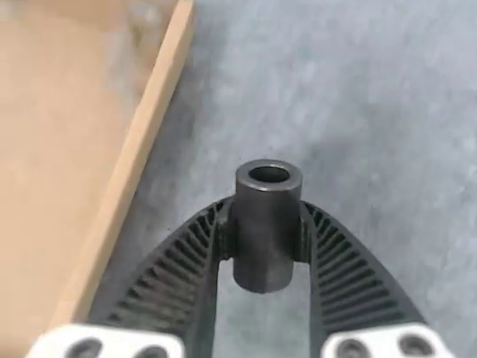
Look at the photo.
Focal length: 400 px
- Give the true size of the short dark metal sleeve at column 266, row 205 along its longest axis. In millimeters, please. Number only.
= 40
- The short dark metal sleeve at column 266, row 205 — how wide is it in reality in millimeters? Number only.
= 18
- Tell me how far into the scene the short dark metal sleeve at column 266, row 205 sits, measured from the camera. In millimeters, please. Number only.
= 109
